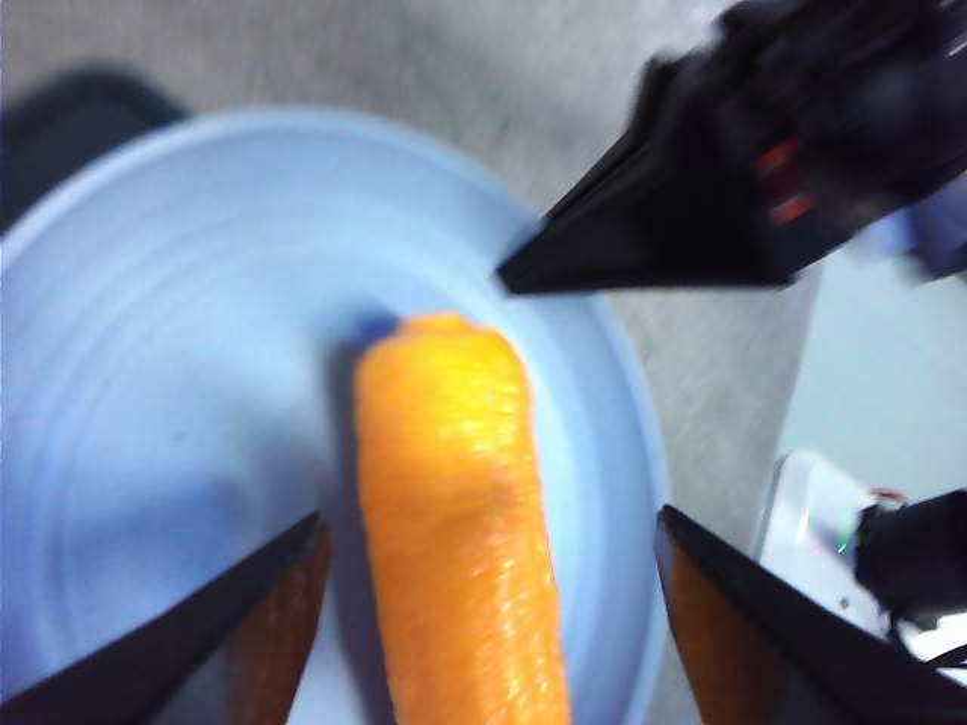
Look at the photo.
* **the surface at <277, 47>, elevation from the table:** 0 centimeters
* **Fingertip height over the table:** 17 centimeters
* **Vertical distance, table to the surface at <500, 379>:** 11 centimeters
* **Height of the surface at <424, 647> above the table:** 9 centimeters
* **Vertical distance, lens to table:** 28 centimeters
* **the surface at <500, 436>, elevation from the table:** 11 centimeters
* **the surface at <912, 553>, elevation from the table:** 4 centimeters
